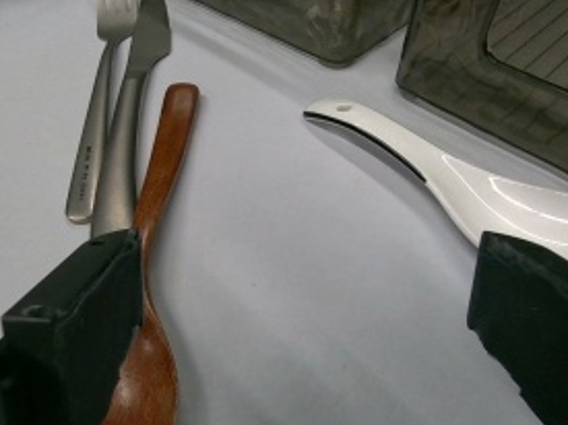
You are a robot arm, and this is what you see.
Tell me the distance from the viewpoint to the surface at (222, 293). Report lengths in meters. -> About 0.145 m.
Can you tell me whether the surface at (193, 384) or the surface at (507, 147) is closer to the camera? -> The surface at (193, 384) is closer to the camera.
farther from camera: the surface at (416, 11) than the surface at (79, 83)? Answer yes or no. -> no
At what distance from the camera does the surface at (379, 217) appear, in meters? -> Roughly 0.164 m from the viewpoint.
